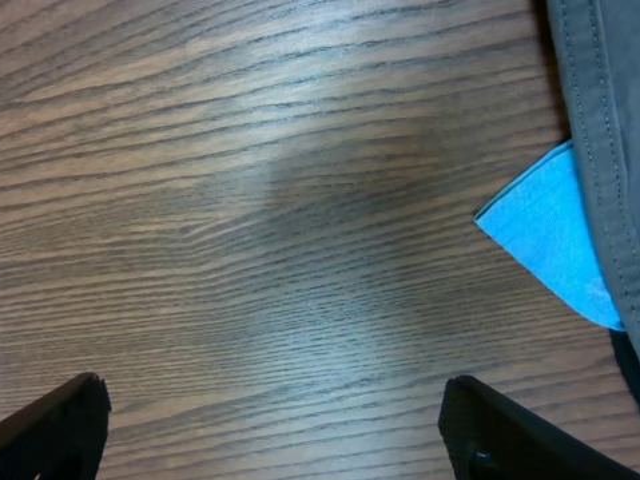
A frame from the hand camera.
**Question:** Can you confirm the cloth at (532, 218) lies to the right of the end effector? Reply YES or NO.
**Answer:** YES.

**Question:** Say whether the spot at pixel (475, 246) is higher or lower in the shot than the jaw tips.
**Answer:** Higher.

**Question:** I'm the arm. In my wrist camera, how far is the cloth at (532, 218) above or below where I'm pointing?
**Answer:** Up: 0.3 in.

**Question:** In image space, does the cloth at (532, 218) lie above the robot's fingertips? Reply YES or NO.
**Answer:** YES.

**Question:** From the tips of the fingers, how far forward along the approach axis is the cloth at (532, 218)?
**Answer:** 3.4 in.

